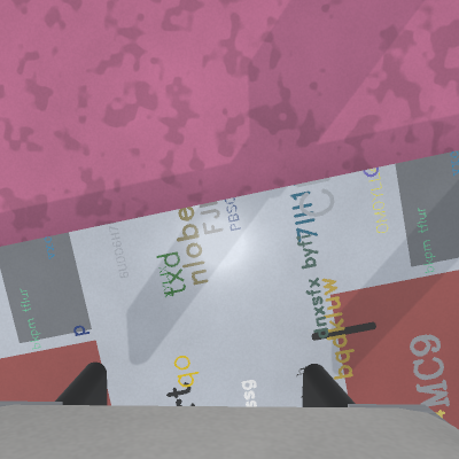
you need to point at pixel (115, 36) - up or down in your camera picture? up
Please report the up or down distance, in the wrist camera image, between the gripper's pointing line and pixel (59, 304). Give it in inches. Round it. up by 1
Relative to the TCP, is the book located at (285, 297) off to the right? yes
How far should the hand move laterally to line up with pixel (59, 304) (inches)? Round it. left by 2
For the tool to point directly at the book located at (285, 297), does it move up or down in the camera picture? up
